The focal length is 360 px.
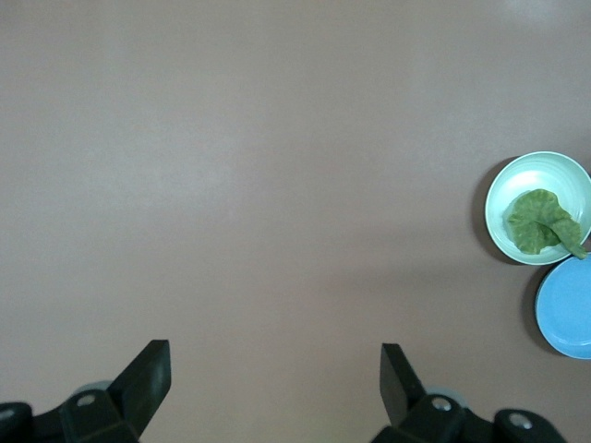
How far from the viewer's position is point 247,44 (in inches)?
23.36

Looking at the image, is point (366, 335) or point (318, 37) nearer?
point (318, 37)

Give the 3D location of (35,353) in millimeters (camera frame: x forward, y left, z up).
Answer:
(629, 466, -226)

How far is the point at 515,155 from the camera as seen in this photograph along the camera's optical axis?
2.060 ft

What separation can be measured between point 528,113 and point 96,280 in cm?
81.1

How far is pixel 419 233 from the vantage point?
0.64 meters

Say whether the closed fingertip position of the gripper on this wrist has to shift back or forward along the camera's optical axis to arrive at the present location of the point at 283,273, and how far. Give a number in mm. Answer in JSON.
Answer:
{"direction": "forward", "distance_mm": 469}

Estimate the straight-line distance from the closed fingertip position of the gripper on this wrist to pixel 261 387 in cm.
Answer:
54.2

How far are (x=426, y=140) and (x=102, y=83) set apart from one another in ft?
1.83

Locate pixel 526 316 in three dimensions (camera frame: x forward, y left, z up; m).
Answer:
(0.657, -0.423, -0.168)

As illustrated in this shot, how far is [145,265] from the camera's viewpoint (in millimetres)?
623

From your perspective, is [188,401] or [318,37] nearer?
[318,37]

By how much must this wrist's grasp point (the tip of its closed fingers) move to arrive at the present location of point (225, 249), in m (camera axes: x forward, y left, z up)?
(0.462, 0.116, 0.020)

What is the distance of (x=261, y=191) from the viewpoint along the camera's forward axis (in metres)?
0.62

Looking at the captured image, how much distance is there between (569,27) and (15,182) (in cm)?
98.0

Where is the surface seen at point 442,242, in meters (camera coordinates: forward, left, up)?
(0.638, -0.258, -0.030)

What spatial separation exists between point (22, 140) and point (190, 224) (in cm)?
31.1

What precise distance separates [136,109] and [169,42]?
4.84 inches

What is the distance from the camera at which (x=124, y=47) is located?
1.925ft

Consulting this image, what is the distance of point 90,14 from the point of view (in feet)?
1.90

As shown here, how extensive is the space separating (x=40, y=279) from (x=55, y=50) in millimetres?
387

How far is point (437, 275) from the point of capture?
25.34 inches

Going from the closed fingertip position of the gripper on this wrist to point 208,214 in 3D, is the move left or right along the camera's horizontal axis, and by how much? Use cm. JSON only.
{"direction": "left", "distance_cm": 14.5}

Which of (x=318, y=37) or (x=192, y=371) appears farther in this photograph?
(x=192, y=371)

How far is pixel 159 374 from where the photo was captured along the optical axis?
141 mm
